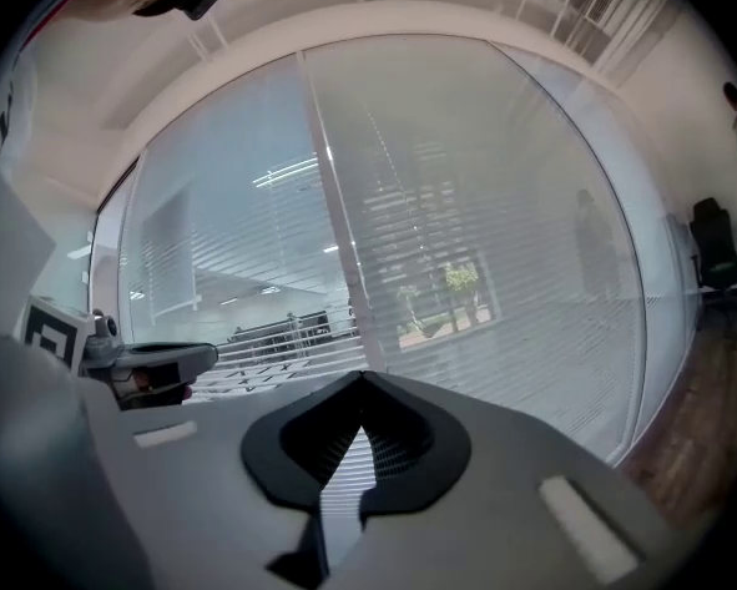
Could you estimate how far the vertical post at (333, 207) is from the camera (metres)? 0.372 metres
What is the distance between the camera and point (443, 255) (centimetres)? 35.3 centimetres
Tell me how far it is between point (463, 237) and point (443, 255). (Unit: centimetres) 5.9 centimetres
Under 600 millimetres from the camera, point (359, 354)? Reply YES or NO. YES
